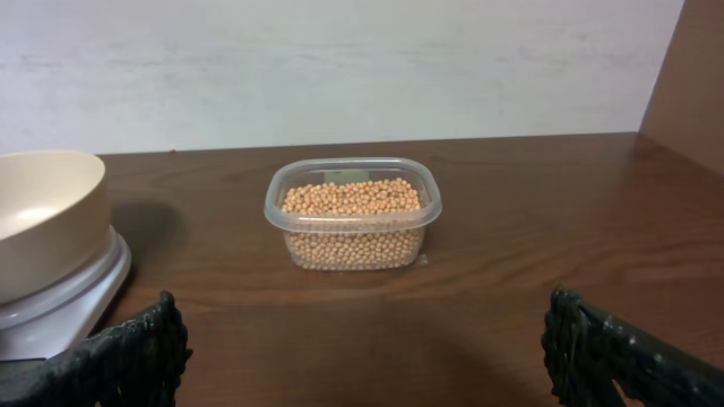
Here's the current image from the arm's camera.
The along-axis distance from the fingertips to the bowl at 71,184 works out to 0.249 m.
The along-axis distance from the fingertips to the scale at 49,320 works out to 0.140 m.
To be in line with the scale, the fingertips should slide 0.236 m left.
